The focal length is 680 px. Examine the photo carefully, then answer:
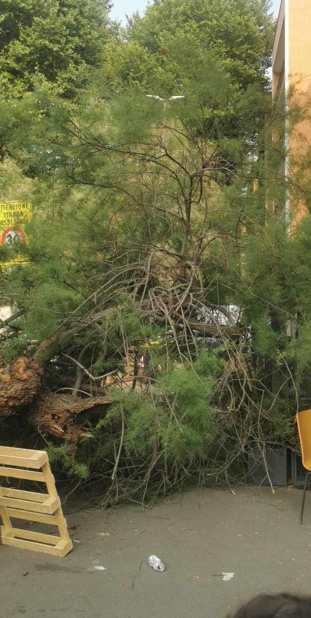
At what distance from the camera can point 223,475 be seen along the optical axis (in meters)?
7.27

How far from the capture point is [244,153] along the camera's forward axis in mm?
7563

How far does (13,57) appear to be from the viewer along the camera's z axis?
1913cm

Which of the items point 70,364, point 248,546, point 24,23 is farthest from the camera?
point 24,23

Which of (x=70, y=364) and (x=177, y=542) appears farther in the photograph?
(x=70, y=364)

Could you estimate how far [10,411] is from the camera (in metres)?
5.66

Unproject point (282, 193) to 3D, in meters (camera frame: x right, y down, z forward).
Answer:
(1.38, -1.26, 7.47)

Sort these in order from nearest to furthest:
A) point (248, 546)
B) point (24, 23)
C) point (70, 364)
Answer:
1. point (248, 546)
2. point (70, 364)
3. point (24, 23)

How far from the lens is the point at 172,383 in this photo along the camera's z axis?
552 cm

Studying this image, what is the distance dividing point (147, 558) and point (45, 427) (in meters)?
1.48

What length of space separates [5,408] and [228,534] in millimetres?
2140

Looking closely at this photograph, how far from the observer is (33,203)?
309 inches

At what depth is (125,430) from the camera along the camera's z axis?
20.1ft

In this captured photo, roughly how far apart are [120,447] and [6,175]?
4.02 meters

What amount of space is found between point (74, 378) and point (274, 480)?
96.3 inches

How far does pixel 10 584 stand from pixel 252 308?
3.54 metres

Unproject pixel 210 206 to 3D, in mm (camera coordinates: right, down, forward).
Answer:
(588, -1100, 7363)

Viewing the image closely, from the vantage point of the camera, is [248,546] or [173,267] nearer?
[248,546]

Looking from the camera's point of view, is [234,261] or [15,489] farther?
[234,261]

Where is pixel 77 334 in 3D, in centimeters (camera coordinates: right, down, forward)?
(-75, 25, 664)

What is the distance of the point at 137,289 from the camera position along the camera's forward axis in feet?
21.9

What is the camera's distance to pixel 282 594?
1173mm

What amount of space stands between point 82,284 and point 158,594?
341 cm
